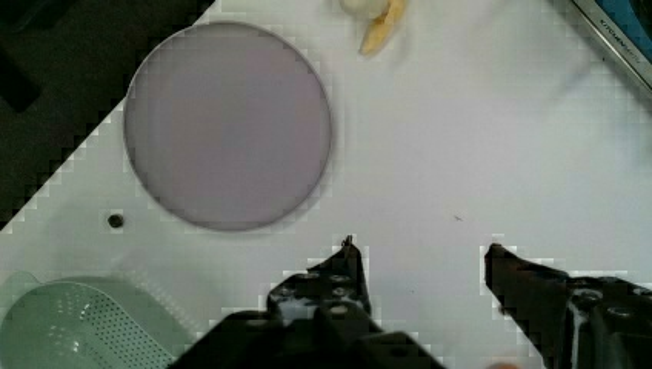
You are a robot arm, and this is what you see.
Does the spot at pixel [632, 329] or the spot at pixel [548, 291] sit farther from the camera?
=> The spot at pixel [548, 291].
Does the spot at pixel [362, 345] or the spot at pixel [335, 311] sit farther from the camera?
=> The spot at pixel [335, 311].
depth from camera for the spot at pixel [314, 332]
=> 104 millimetres.
